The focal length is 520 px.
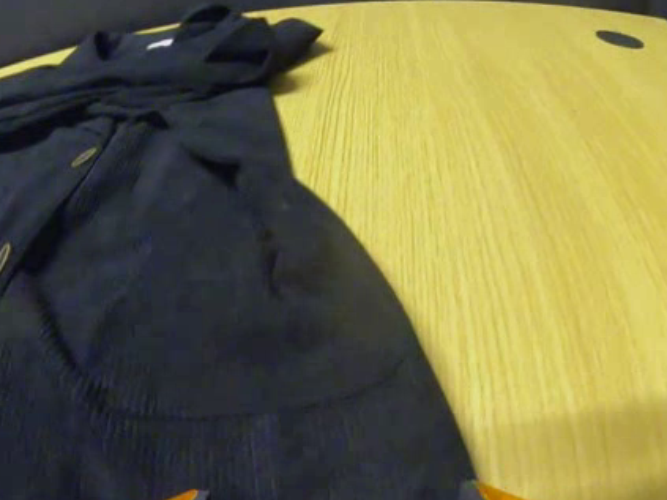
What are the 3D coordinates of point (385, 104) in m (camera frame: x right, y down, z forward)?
(0.036, -0.114, 0.345)

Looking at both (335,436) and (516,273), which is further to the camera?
(516,273)

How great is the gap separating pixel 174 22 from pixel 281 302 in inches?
25.01

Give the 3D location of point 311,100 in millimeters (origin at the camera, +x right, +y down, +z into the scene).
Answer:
(-15, -123, 362)

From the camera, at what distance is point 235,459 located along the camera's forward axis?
5.89 inches

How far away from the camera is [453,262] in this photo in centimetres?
21.9

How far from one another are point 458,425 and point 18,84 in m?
0.441

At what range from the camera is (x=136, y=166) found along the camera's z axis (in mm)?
301

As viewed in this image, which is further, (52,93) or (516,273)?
(52,93)

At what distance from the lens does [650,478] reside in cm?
13.2

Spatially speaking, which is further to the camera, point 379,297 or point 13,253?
point 13,253

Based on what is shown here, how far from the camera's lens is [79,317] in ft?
0.660

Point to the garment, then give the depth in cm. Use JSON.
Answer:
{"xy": [171, 338], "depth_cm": 18.9}

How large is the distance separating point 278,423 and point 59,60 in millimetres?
694

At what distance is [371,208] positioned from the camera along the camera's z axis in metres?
0.254

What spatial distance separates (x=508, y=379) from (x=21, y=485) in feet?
0.590

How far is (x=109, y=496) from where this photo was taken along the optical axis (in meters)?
0.139

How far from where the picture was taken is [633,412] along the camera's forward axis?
153 millimetres
